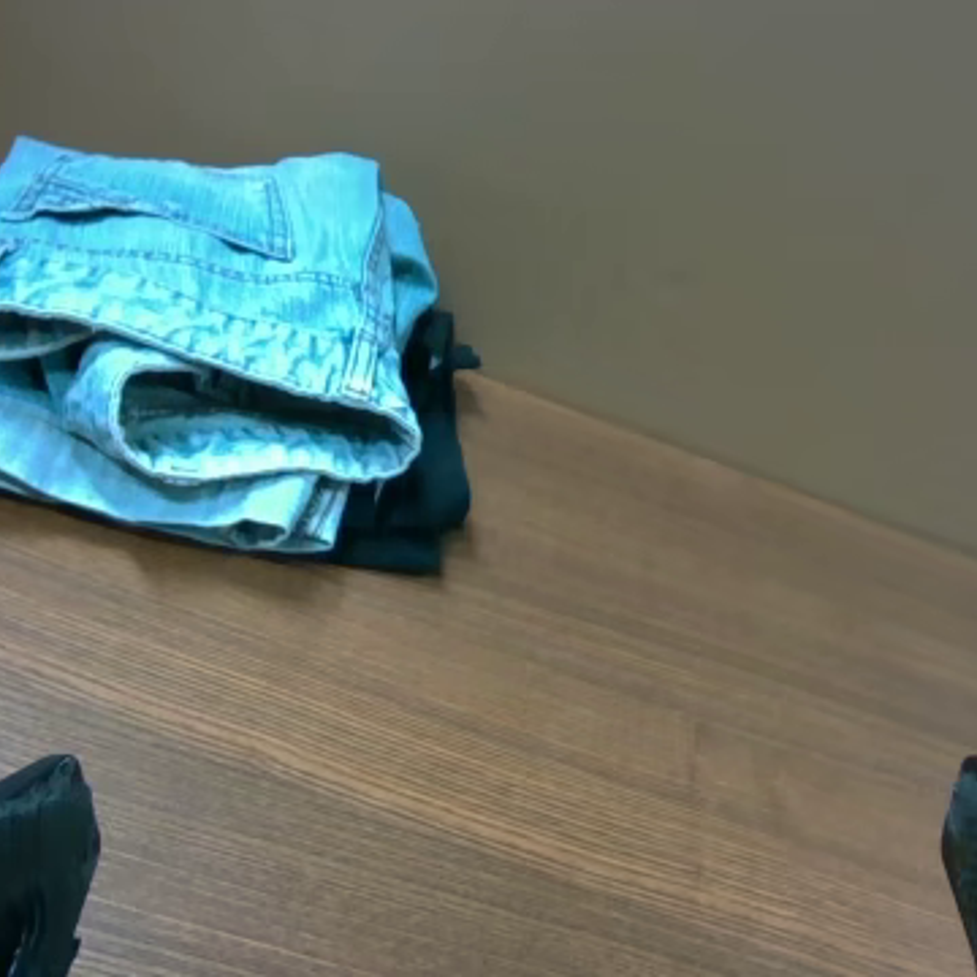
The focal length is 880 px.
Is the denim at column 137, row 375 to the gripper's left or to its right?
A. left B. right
A.
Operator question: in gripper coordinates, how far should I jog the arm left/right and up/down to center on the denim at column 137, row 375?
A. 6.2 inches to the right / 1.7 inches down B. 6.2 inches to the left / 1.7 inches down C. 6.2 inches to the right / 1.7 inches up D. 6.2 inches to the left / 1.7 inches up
B.
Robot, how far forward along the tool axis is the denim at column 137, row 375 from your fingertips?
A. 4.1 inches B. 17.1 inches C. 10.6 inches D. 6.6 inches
C.
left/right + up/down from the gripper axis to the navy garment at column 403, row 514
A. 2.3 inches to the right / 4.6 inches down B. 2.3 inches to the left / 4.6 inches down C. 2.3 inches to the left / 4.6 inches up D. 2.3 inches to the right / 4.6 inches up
B.
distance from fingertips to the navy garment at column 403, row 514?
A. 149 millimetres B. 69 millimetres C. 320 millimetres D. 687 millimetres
C.
